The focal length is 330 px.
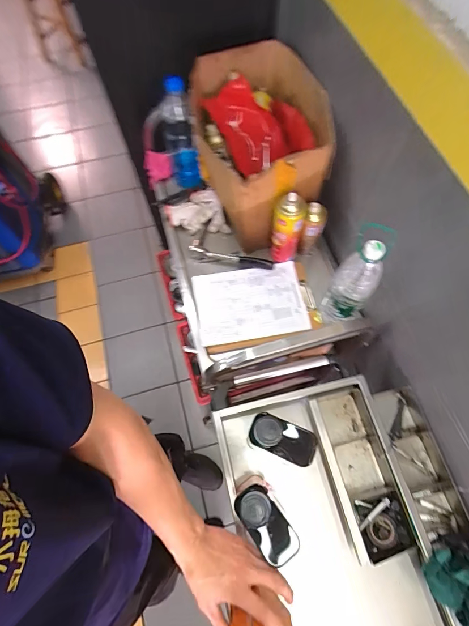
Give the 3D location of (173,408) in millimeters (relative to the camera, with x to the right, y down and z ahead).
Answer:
(-288, 446, 1571)

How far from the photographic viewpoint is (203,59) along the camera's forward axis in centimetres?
85.4

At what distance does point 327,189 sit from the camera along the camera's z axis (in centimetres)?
91.9

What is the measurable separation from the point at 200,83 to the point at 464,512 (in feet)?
4.04

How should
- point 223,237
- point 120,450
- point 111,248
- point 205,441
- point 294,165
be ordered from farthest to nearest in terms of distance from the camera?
1. point 111,248
2. point 205,441
3. point 223,237
4. point 294,165
5. point 120,450

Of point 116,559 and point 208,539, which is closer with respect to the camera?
point 116,559

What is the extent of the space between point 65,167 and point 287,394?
213.9 centimetres

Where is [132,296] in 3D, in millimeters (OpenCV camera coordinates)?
(-536, -87, 1770)

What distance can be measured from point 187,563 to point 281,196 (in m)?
0.74

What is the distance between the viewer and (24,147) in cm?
225.3

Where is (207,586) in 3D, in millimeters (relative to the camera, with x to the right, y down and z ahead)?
(-39, 397, 485)

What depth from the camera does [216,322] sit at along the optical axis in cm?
89.7

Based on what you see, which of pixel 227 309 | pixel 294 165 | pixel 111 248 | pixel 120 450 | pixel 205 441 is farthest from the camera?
pixel 111 248

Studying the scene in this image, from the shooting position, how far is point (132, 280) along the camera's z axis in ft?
5.93

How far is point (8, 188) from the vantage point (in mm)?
1367

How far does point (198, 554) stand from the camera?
492 mm

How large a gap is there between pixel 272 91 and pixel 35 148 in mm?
2071

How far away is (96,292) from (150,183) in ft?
2.82

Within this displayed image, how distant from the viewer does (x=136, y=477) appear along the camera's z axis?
16.76 inches

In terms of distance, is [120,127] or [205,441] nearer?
[205,441]

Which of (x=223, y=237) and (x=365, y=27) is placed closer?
(x=365, y=27)

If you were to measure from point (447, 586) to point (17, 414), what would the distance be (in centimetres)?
76.3

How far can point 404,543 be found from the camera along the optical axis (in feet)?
2.09
